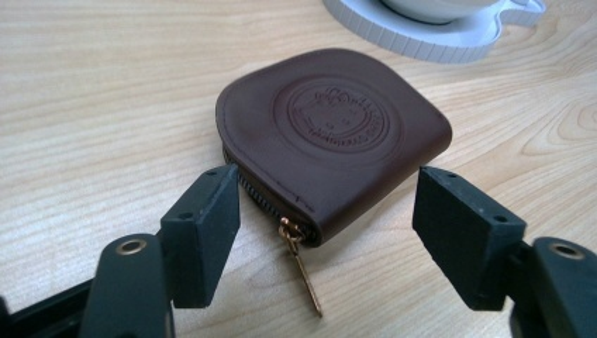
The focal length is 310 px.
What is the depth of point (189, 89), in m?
0.176
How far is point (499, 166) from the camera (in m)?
0.185
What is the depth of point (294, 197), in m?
0.117
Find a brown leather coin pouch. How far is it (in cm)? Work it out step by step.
Pixel: (330, 130)
Edge pixels: (276, 64), (381, 199)
Span in pixels = √((381 - 276)² + (199 - 64)²) = 171 px
Real span ≈ 8.3 cm
Depth = focal length × real span / span in pixels = 310 × 8.3 / 171 = 15.0 cm
